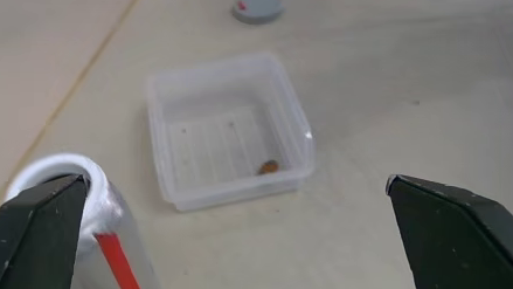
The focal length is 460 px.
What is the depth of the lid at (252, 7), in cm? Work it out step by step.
True size ≈ 4.7 cm
Endpoints: (232, 10), (281, 5)
Size in the image = √((281 - 232)² + (10 - 5)²) = 49 px
Depth = focal length × true size / size in the image = 460 × 4.7 / 49 = 44.1 cm
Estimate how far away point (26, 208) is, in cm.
7.7
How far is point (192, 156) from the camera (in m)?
0.32
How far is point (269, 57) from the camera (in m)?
0.35
